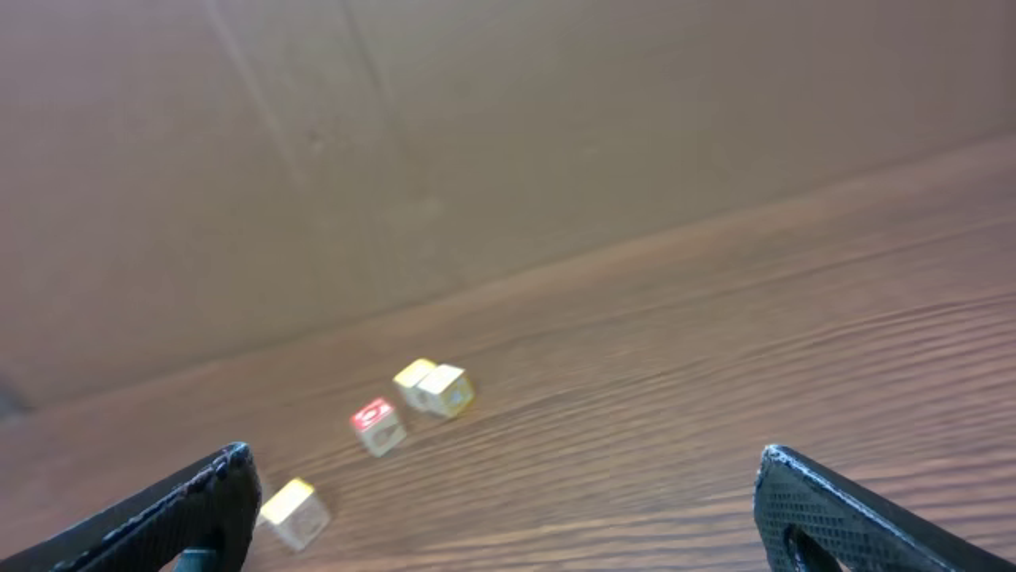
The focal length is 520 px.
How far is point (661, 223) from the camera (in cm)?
60.3
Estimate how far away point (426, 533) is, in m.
0.332
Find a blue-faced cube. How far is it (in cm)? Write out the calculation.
Location: (446, 386)
Edge pixels: (435, 367), (458, 413)
Span in the image = √((458 − 435)² + (413 − 367)²) = 51 px
Real span ≈ 4.3 cm
Distance from the camera = focal length × real span ÷ span in the image = 520 × 4.3 ÷ 51 = 43.8 cm
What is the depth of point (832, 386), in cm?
32.0
